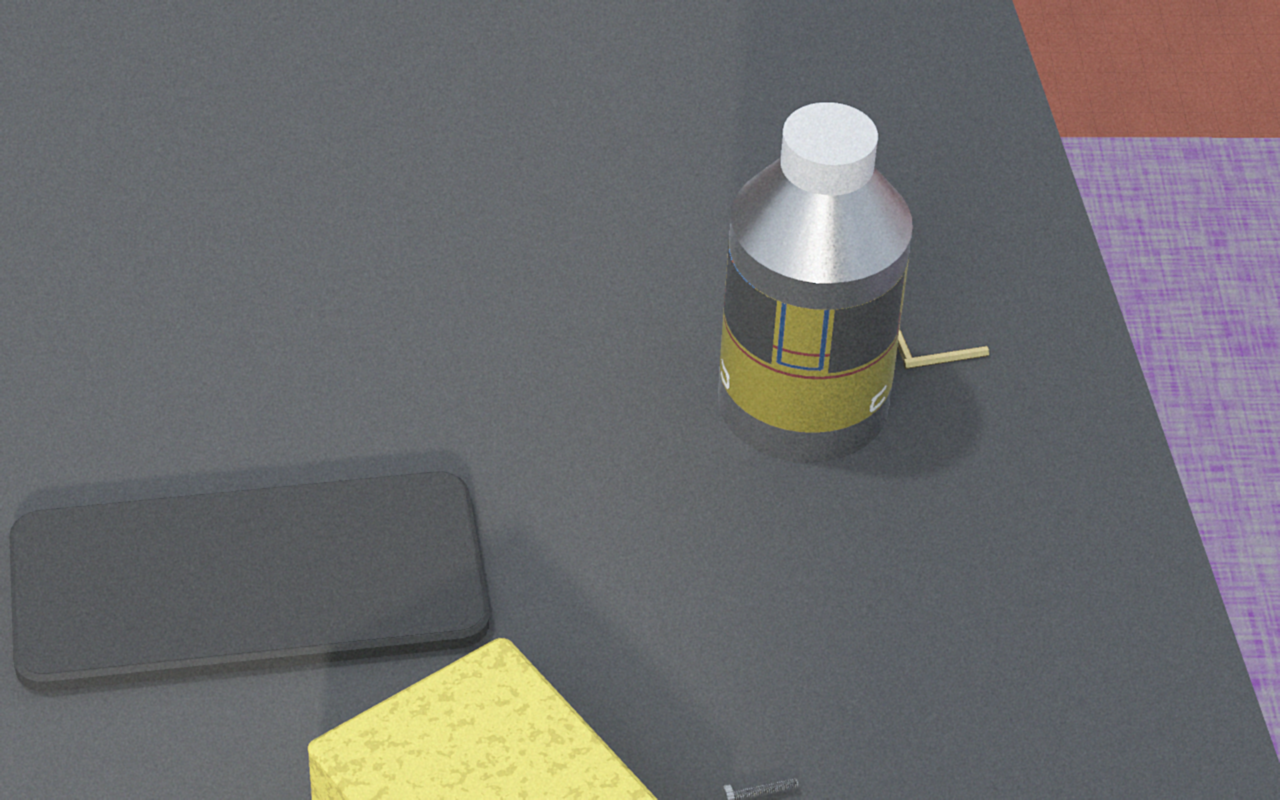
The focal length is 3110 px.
What distance is the bolt located at (757, 790) from the camera at?
A. 19 inches B. 38 inches
B.
What's the distance from my viewpoint to the bottle located at (814, 292)?
A. 10 inches B. 39 inches C. 5 inches D. 20 inches
B.
camera to the point at (556, 734) distance pls
A. 36 inches B. 68 inches
A.
Can you measure the bottle located at (814, 292) to the bolt located at (757, 790)?
A. 6 inches B. 14 inches
A.
Which one's further back, the point at (278, 695) or the point at (1258, 84)?
A. the point at (1258, 84) B. the point at (278, 695)
A.
What depth does the camera see the point at (886, 163) at?
A. 46 inches B. 19 inches C. 29 inches
A.
At what distance from the camera does the point at (714, 421) appear?
A. 78 inches B. 42 inches C. 145 inches
B.
depth from camera for the point at (1169, 712)
A. 39 inches B. 19 inches C. 9 inches
A.
